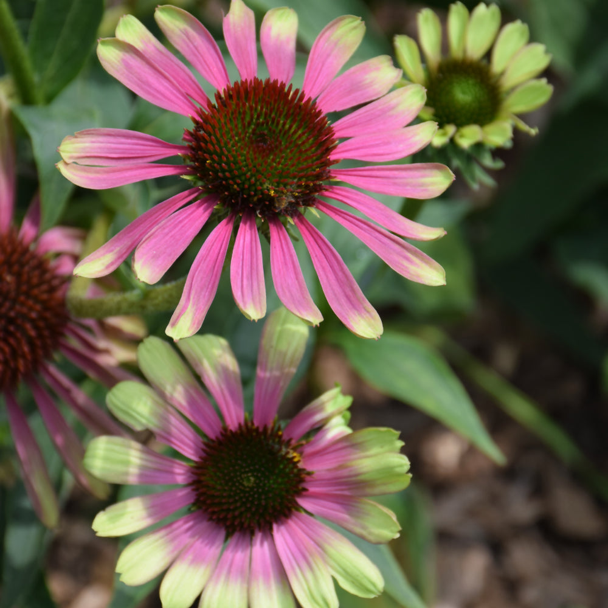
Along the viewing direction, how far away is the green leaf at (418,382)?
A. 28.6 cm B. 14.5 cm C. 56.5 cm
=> A
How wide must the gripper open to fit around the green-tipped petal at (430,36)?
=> 0.5 cm.
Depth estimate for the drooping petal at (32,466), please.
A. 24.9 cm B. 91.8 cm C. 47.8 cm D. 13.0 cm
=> A
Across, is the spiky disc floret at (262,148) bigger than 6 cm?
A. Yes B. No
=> B
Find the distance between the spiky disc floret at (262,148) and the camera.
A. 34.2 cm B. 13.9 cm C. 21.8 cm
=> C
